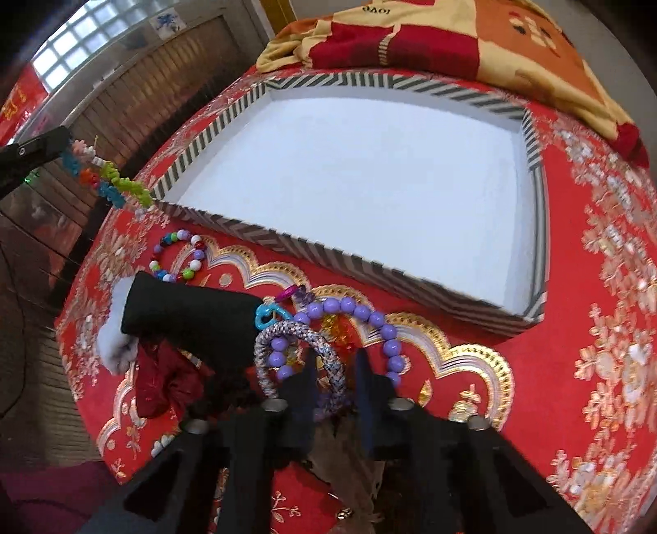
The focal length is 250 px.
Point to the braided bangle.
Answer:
(328, 349)

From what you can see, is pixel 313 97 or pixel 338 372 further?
pixel 313 97

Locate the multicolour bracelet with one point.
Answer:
[180, 256]

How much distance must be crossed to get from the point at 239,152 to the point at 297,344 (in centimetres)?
22.6

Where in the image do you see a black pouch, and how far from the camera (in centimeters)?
(192, 316), 14.0 centimeters

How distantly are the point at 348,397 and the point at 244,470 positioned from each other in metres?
0.072

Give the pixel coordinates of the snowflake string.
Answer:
[110,180]

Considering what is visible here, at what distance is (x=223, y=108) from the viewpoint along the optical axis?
33.3cm

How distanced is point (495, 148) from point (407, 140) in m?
0.086

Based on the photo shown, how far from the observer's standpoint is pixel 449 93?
0.590 feet

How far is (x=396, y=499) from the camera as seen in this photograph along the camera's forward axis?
92 mm

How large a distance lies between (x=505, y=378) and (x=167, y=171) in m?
0.342

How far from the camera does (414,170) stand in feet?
0.579

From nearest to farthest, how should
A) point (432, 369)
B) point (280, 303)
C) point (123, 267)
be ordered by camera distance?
point (432, 369) → point (280, 303) → point (123, 267)

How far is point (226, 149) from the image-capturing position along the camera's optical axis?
252 mm

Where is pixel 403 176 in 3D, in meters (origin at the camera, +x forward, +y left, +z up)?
(0.177, -0.056, 0.089)

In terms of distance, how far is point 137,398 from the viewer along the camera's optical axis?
0.493ft

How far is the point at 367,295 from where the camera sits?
150 millimetres

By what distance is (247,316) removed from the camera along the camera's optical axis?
0.482ft

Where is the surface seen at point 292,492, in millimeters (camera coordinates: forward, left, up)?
(116, 23, -121)

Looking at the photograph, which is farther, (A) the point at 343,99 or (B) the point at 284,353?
(A) the point at 343,99
